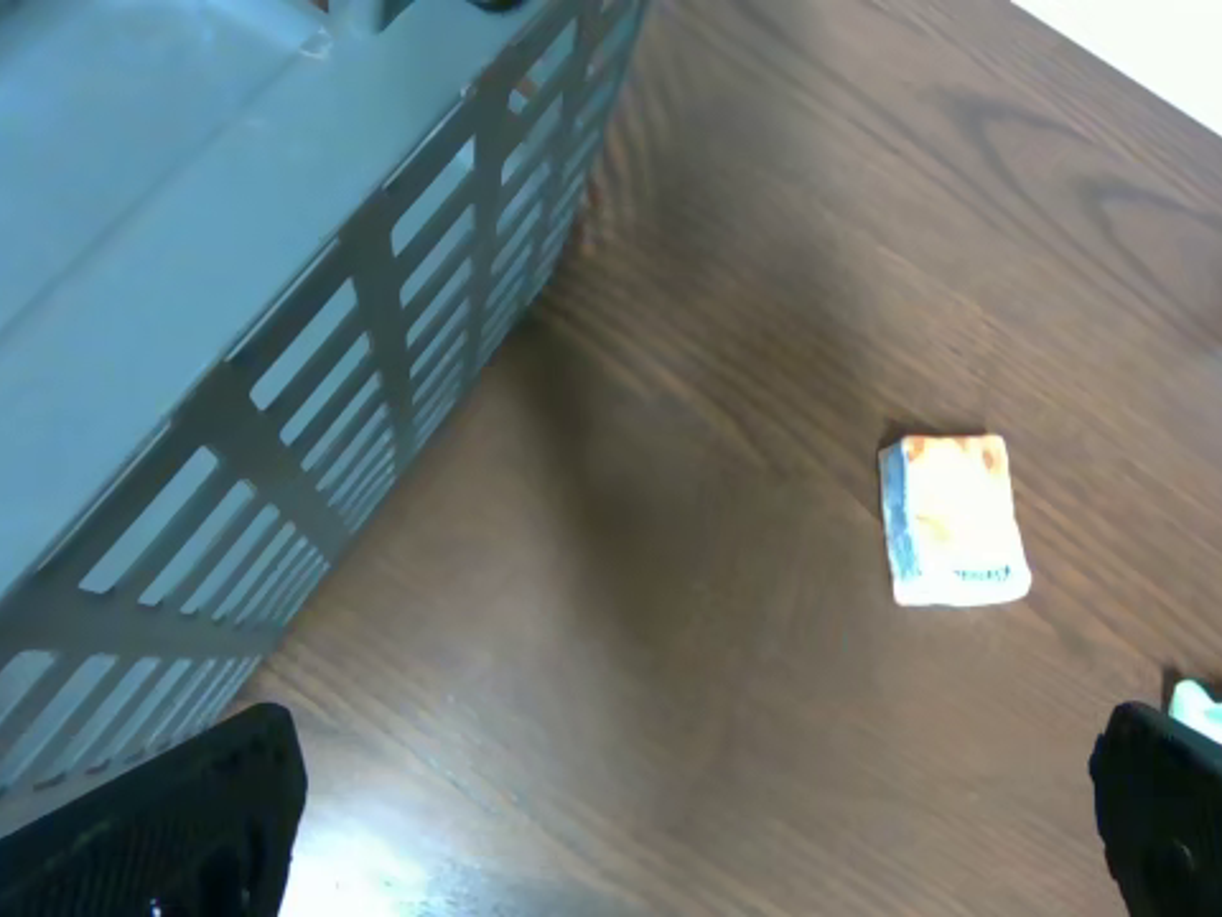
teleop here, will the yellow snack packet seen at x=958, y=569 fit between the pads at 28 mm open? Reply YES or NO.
NO
